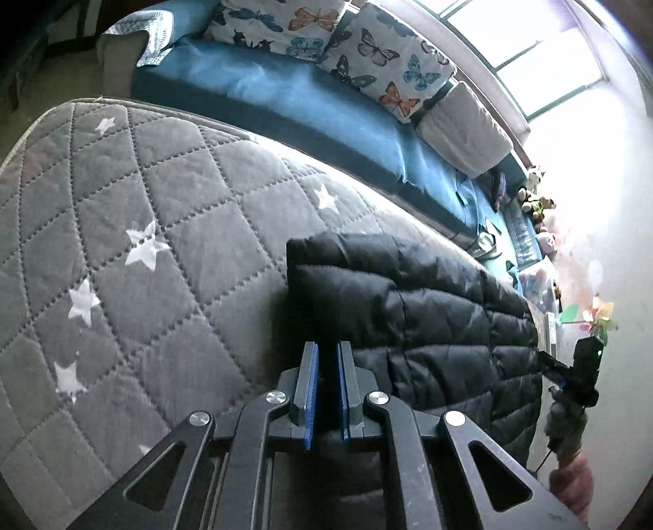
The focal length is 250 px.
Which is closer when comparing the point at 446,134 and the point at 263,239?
the point at 263,239

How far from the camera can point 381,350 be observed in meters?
0.15

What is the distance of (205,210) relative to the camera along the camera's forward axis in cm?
15.1

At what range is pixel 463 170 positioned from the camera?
1.29 m

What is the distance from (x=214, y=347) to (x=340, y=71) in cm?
138.0

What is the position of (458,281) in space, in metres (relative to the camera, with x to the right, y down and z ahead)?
(0.128, 0.000, 0.219)

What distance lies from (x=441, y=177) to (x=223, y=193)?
1.25m

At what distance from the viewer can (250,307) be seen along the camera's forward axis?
0.15m

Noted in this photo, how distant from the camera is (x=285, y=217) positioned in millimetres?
182

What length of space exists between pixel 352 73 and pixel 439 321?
4.356 feet

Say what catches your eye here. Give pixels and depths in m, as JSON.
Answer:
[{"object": "blue sofa", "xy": [285, 94], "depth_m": 0.743}, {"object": "grey cushion", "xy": [465, 131], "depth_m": 1.104}]

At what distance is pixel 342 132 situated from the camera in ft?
2.70

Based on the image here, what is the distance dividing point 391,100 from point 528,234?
4.122ft

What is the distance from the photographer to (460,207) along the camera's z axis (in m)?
1.09

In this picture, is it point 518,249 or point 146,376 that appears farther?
point 518,249

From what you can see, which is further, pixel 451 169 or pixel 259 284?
pixel 451 169

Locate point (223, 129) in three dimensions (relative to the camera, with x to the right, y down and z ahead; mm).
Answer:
(-91, -135, 178)

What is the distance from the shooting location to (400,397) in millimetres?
141
